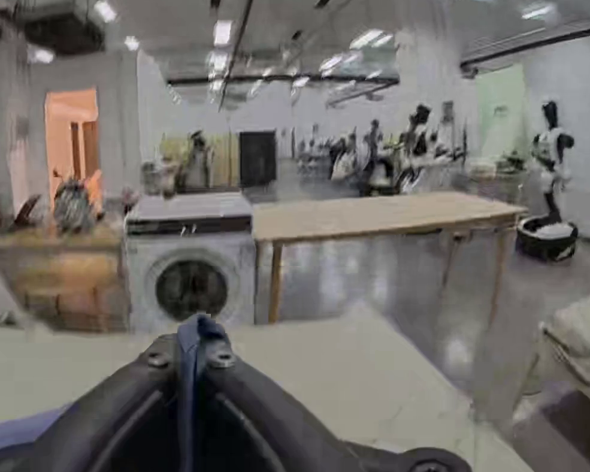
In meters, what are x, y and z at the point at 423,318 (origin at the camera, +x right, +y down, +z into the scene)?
(0.953, 0.596, 2.388)

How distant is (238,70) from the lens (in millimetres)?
6979

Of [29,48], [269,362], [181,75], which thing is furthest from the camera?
[181,75]

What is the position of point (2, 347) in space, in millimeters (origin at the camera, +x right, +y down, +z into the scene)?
(-866, 395, 753)

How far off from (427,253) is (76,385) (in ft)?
11.707

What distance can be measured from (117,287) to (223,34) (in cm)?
676.5

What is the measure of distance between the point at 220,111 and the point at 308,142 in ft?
6.995

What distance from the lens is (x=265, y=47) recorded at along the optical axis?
6.955 meters

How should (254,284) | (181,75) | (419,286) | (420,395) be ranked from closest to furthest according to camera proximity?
(420,395), (254,284), (419,286), (181,75)

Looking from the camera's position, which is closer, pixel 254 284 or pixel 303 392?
pixel 303 392

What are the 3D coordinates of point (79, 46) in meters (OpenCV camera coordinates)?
(-3.656, -3.394, 4.517)

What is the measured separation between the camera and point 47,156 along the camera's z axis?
5.057m

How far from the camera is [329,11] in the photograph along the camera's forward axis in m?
6.962

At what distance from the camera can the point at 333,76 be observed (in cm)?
735.8

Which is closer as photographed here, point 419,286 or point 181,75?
point 419,286

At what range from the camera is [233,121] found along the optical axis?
286.82 inches

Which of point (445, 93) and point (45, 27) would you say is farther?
point (445, 93)

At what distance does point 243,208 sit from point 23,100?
6067 mm

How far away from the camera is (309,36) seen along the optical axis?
7066 millimetres

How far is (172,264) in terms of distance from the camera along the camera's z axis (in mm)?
1494

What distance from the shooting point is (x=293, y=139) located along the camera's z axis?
7.640m

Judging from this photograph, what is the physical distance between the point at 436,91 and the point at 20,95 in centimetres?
799.9

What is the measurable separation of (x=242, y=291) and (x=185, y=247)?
349mm
